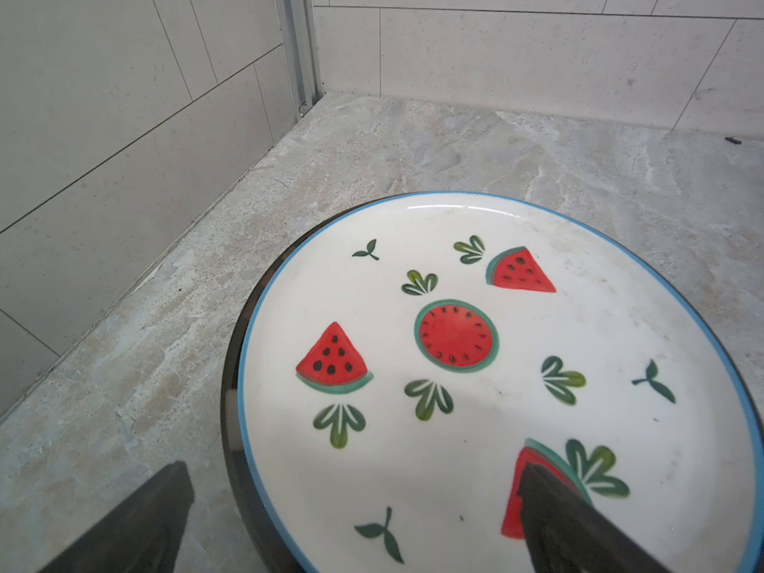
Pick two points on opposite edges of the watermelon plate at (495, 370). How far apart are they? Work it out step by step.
True span ≈ 21.3 cm
Edge pixels: (222, 382), (744, 382)
Span in pixels = 744 - 222 = 522 px
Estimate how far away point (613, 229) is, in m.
0.242
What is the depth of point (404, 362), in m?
0.168
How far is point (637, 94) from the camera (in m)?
0.342
